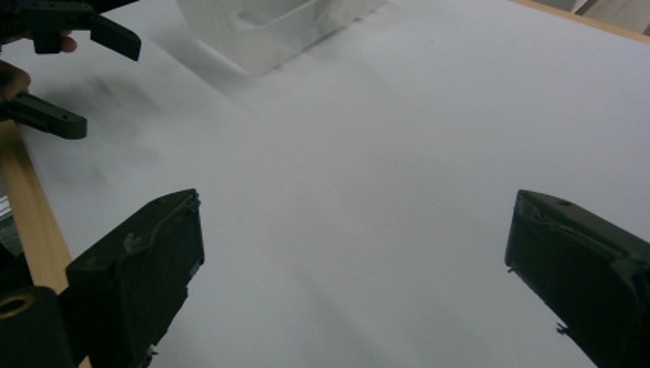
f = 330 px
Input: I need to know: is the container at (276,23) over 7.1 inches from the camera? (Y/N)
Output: Y
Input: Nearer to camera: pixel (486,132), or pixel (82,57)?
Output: pixel (486,132)
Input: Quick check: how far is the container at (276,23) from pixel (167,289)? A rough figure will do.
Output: 11 inches
